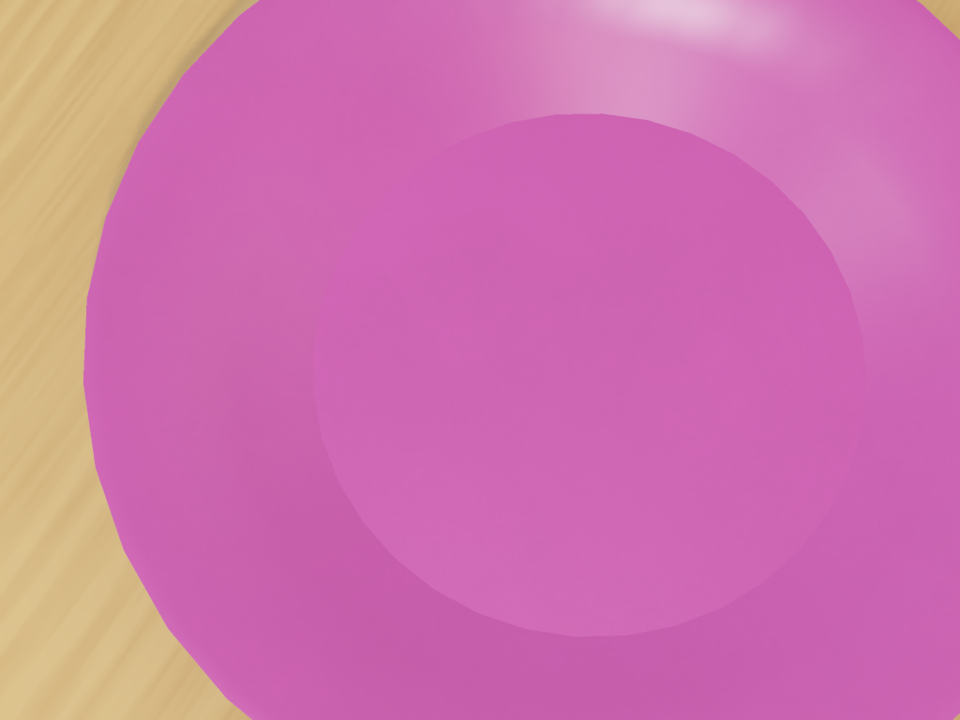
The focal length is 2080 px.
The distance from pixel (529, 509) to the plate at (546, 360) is 0.03 metres.
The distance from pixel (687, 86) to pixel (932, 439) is 0.08 metres.
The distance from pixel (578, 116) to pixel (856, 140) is 0.05 metres.
